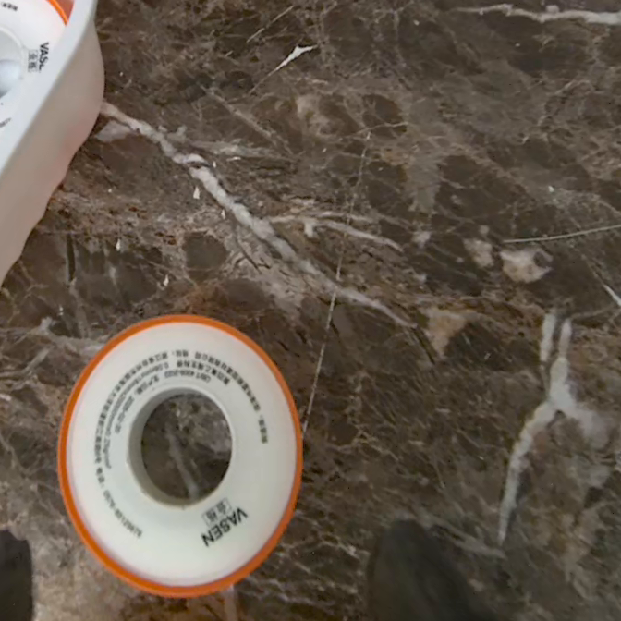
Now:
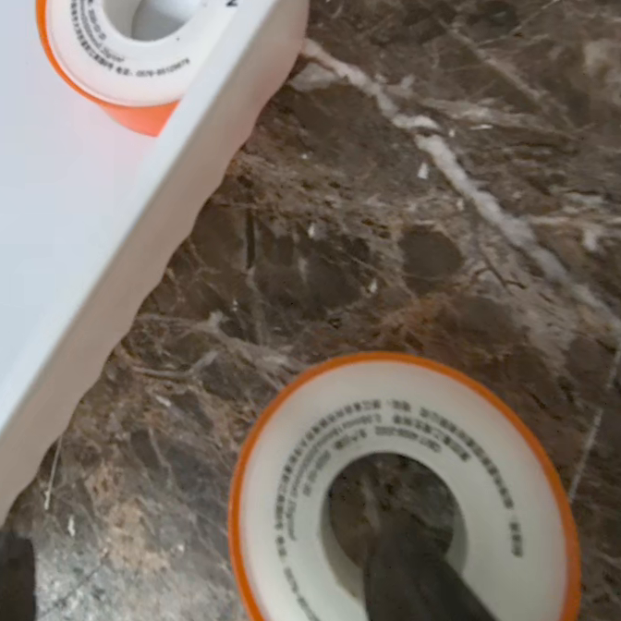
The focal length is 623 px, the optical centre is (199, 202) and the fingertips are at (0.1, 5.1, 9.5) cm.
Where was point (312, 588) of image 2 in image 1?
[125, 501]
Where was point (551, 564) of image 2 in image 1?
[286, 444]
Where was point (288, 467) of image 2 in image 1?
[102, 414]
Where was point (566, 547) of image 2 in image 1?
[295, 430]
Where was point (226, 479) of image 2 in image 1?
[58, 443]
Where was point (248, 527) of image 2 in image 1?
[73, 466]
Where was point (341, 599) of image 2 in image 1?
[147, 504]
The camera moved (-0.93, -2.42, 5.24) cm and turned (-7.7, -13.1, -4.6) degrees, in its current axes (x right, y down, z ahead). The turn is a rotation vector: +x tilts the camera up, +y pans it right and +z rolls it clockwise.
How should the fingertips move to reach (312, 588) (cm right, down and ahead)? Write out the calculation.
In image 1: (125, 501)
Lens distortion: small
Without the rotation = (125, 501) rotated by (7.7, 13.1, 4.6) degrees = (249, 402)
Shift in y = 402 - 588 = -186 px
Pixels from centre = 402 - 202 = 200 px
Depth = (focal length * move down - pixels from centre * move ahead) / shift = (623 * (-2.42) - 200 * 5.24) / (-186) = (-1507.66 - 1048) / (-186) = -2555.66 / (-186) = 13.7 cm
Right of the camera ≈ 2.5 cm
Down from the camera ≈ 7.9 cm
Offset = (right, down, depth) - fingertips = (2.5, 7.9, 13.7) - (0.1, 5.1, 9.5) = (2.4, 2.8, 4.2) cm
Would closing now pinch that exact spot? no
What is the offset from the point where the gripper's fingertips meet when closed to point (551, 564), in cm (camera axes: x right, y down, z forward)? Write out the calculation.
In image 1: (286, 444)
Lens distortion: small
Without the rotation = (286, 444) rotated by (7.7, 13.1, 4.6) degrees = (414, 374)
Shift in y = 374 - 564 = -190 px
Pixels from centre = 374 - 202 = 172 px
Depth = (focal length * move down - pixels from centre * move ahead) / shift = (623 * (-2.42) - 172 * 5.24) / (-190) = (-1507.66 - 901.28) / (-190) = -2408.94 / (-190) = 12.7 cm
Right of the camera ≈ 7.2 cm
Down from the camera ≈ 6.9 cm
Offset = (right, down, depth) - fingertips = (7.2, 6.9, 12.7) - (0.1, 5.1, 9.5) = (7.1, 1.8, 3.2) cm
Would closing now pinch that exact spot? no
